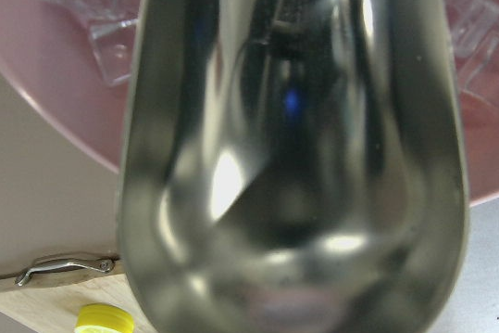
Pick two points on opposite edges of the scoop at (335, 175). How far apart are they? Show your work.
True size ≈ 10.0 cm
Endpoints: (122, 175), (465, 175)
Apparent size = 465 − 122 = 343 px
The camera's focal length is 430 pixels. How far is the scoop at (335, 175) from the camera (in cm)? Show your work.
Distance from the camera = focal length × true size / apparent size = 430 × 10.0 / 343 = 12.5 cm
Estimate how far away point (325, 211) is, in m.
0.127
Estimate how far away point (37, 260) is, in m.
0.420
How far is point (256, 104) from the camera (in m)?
0.128
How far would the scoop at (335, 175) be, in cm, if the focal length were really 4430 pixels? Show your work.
Distance from the camera = focal length × true size / apparent size = 4430 × 10.0 / 343 = 129.2 cm
